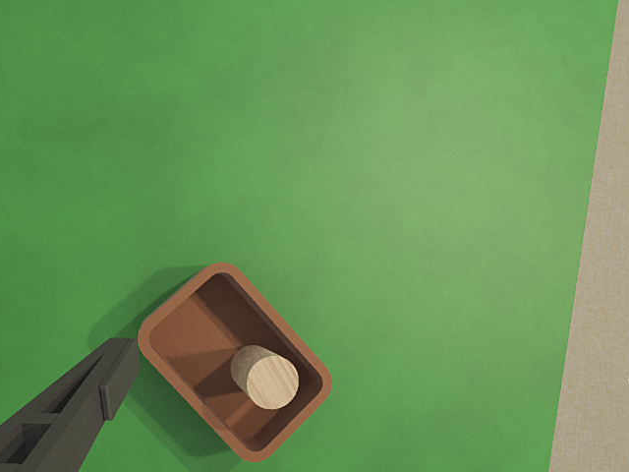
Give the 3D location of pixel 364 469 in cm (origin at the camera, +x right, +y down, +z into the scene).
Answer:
(3.1, 14.5, 38.0)

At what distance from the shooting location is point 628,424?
4.453ft

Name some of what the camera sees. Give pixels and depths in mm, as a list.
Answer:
- tray (212, 349): 359 mm
- cylinder (264, 377): 304 mm

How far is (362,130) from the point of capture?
0.40 metres

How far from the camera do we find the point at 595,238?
137.4 cm

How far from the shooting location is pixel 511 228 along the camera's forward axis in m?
0.42

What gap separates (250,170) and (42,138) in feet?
0.38

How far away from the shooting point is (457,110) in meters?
0.42

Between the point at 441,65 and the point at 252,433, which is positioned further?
the point at 441,65

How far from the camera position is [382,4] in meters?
0.41

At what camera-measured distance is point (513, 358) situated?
0.41m

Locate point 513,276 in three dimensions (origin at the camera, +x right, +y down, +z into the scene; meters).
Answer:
(0.137, 0.028, 0.418)

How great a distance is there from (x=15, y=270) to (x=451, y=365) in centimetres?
26.8

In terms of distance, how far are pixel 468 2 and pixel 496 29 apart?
28 millimetres

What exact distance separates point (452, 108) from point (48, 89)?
0.829 ft

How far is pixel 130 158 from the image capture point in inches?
14.11
